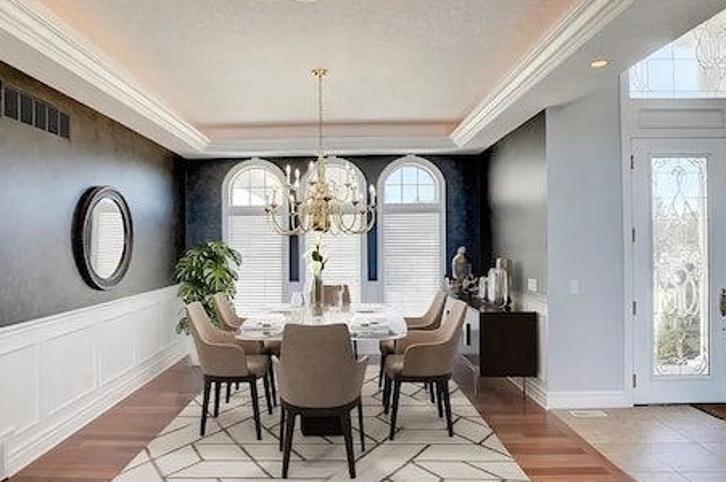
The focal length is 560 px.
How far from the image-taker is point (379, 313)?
5.07m

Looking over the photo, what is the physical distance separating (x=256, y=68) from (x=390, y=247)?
142 inches

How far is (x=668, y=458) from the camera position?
4005 mm

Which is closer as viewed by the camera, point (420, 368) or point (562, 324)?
point (420, 368)

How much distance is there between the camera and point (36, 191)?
13.0 ft

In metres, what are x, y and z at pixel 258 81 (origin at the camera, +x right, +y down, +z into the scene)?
(-0.95, -1.43, 5.03)

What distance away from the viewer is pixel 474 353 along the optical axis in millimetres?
6643

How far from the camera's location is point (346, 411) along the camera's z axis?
3664 millimetres

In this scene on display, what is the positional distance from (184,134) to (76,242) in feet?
6.88

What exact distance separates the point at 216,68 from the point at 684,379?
4.96 meters

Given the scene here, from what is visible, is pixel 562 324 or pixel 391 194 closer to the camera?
pixel 562 324

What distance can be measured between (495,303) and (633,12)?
344 cm

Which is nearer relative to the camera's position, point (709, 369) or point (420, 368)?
point (420, 368)

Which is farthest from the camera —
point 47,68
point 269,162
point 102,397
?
point 269,162

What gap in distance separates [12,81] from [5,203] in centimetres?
85

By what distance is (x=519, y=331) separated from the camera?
211 inches

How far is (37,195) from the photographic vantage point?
3989 millimetres

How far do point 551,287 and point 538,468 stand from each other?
1.79 metres

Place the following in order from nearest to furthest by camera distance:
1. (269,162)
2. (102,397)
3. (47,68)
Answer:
(47,68) → (102,397) → (269,162)

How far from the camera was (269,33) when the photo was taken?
12.7ft

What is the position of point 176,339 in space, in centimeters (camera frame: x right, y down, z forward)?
(-239, 125, 706)

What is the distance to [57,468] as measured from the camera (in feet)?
12.1

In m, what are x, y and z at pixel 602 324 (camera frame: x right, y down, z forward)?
(2.14, 0.75, 5.18)
